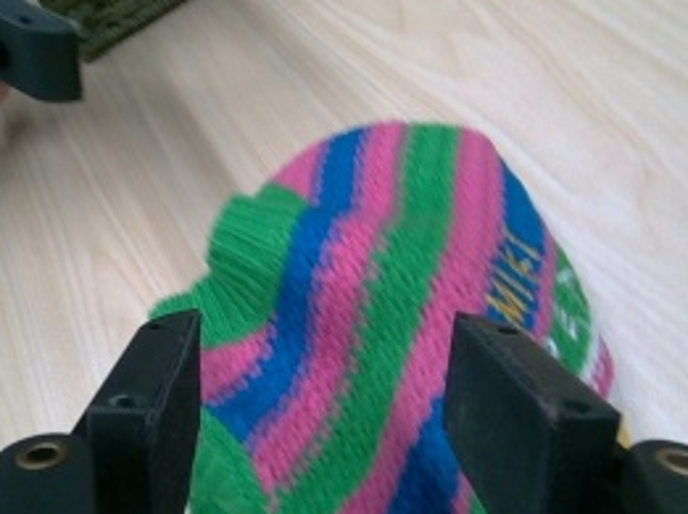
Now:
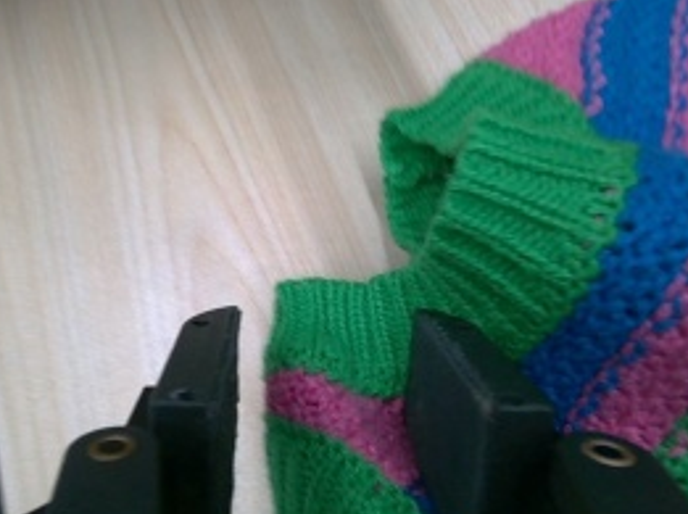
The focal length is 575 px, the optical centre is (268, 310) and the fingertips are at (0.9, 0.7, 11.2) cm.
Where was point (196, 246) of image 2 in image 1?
[120, 323]
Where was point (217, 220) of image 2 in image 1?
[132, 304]
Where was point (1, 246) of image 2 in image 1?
out of view
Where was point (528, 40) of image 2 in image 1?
[291, 170]
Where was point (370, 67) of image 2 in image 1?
[216, 197]
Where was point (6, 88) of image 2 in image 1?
out of view
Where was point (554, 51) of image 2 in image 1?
[302, 174]
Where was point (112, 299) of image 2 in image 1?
[69, 367]
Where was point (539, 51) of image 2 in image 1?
[295, 175]
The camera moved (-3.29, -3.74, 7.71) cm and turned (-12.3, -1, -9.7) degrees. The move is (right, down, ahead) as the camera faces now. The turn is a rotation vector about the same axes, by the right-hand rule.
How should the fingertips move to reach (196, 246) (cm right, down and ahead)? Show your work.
Match in image 1: (120, 323)
Lens distortion: small
With the camera's turn undone = (120, 323) rotated by (12.3, 1, 9.7) degrees = (138, 174)
Disparity in y = 174 - 246 = -72 px
Pixels from centre = 174 - 310 = -136 px
Depth = (focal length * move down - pixels from centre * move ahead) / disparity = (575 * (-3.74) - (-136) * 7.71) / (-72) = (-2150.5 - (-1048.56)) / (-72) = -1101.94 / (-72) = 15.3 cm
Right of the camera = (x - centre x) * depth / focal length = (196 - 268) * 15.3 / 575 = -1.9 cm
Down from the camera = (y - centre y) * depth / focal length = (246 - 310) * 15.3 / 575 = -1.7 cm
From the fingertips = (right, down, depth) - fingertips = (-1.9, -1.7, 15.3) - (0.9, 0.7, 11.2) = (-2.8, -2.4, 4.1) cm
Between the fingers? no
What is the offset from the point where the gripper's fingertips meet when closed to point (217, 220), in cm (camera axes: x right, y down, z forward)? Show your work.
Match in image 1: (132, 304)
Lens distortion: small
With the camera's turn undone = (132, 304) rotated by (12.3, 1, 9.7) degrees = (152, 156)
Disparity in x = 152 - 217 = -65 px
Pixels from centre = 152 - 268 = -116 px
Depth = (focal length * move right - pixels from centre * move ahead) / disparity = (575 * (-3.29) - (-116) * 7.71) / (-65) = (-1891.75 - (-894.36)) / (-65) = -997.39 / (-65) = 15.3 cm
Right of the camera = (x - centre x) * depth / focal length = (217 - 268) * 15.3 / 575 = -1.4 cm
Down from the camera = (y - centre y) * depth / focal length = (220 - 310) * 15.3 / 575 = -2.4 cm
From the fingertips = (right, down, depth) - fingertips = (-1.4, -2.4, 15.3) - (0.9, 0.7, 11.2) = (-2.3, -3.1, 4.1) cm
Between the fingers? no
